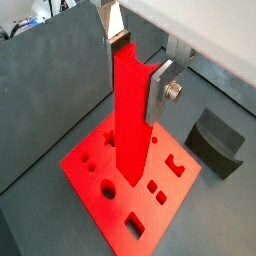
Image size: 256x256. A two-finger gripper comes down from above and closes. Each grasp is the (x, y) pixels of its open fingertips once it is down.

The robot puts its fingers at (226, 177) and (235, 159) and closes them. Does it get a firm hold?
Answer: No

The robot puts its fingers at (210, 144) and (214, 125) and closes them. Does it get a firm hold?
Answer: No

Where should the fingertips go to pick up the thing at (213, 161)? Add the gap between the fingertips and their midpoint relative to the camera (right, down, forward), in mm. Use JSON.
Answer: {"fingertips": [[215, 172], [217, 147]], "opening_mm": 57, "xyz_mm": [225, 57, 383]}

